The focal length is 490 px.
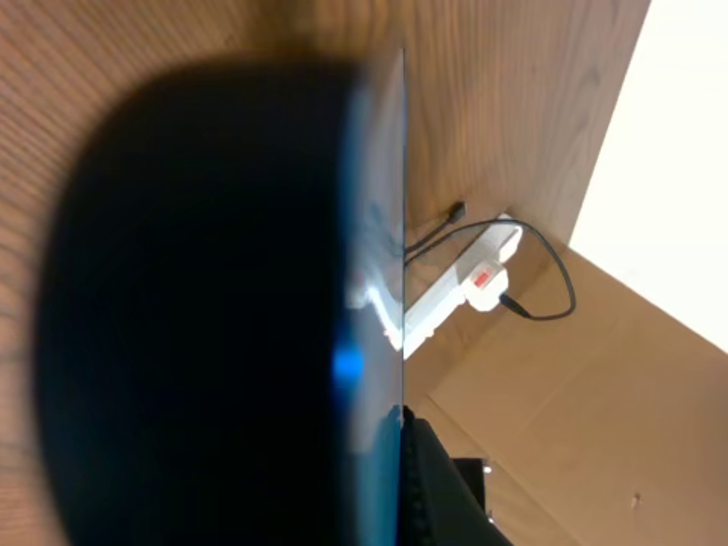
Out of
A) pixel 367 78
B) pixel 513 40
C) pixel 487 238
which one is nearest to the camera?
pixel 367 78

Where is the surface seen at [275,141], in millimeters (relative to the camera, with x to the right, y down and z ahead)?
(-42, -63, 237)

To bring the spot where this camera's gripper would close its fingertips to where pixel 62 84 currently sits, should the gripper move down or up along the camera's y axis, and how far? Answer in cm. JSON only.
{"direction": "up", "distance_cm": 9.7}

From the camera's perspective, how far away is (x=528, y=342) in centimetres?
94.3

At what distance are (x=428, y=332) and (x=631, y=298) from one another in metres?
0.556

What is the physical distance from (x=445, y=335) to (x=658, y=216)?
0.358 metres

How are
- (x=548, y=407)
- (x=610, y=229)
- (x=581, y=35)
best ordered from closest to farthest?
(x=581, y=35)
(x=610, y=229)
(x=548, y=407)

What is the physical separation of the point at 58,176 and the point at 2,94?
1.40 inches

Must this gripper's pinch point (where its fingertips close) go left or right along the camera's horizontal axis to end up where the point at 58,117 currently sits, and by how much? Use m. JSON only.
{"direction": "left", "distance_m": 0.106}

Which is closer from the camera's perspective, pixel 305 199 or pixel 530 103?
pixel 305 199

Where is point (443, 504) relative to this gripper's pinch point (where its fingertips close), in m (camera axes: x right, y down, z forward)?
(0.010, -0.004, -0.033)

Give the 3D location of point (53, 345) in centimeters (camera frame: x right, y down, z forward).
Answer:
(-14.7, 3.4, 23.3)

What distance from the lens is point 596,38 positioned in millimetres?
440

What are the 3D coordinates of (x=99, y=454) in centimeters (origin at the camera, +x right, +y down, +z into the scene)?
(-15.2, 10.4, 28.1)

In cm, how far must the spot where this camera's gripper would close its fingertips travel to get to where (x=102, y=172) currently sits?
16.1

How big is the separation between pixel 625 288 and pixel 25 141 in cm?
98.7

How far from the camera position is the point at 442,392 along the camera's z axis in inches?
37.42

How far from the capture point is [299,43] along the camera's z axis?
0.219 metres

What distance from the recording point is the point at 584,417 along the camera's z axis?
87.0 centimetres

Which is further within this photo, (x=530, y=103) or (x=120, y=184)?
(x=530, y=103)

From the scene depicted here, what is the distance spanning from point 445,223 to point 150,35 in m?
0.333

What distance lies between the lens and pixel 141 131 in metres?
0.194

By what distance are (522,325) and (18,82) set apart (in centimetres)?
92.0

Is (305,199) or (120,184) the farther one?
(305,199)

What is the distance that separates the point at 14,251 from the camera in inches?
7.51

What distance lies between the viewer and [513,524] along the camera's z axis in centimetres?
83.7

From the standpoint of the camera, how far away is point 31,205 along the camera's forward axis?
0.603 feet
